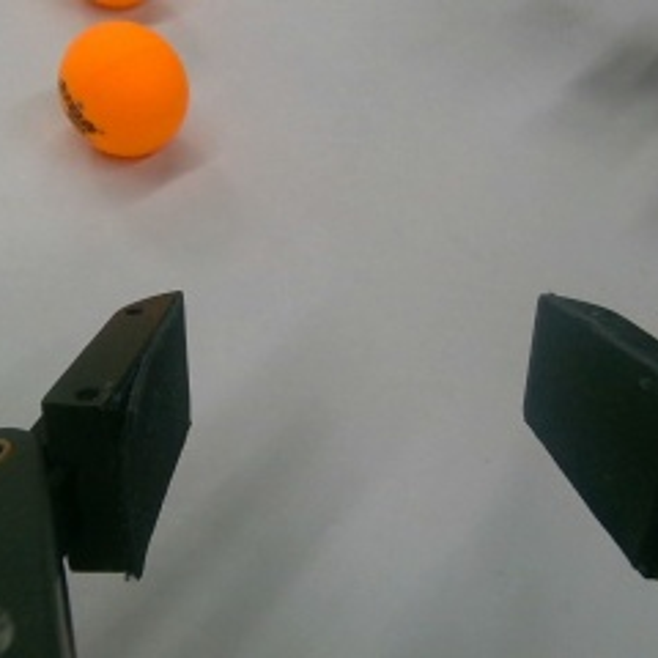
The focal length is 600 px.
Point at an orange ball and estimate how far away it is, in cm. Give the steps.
Location: (122, 72)
Edge pixels: (61, 90), (187, 90)
Size in pixels = 187 - 61 = 126 px
Real size ≈ 3.7 cm
Distance from the camera = focal length · real size / size in pixels = 600 · 3.7 / 126 = 17.6 cm
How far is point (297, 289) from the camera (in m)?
0.187
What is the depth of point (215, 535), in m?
0.141
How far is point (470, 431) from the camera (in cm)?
17.2
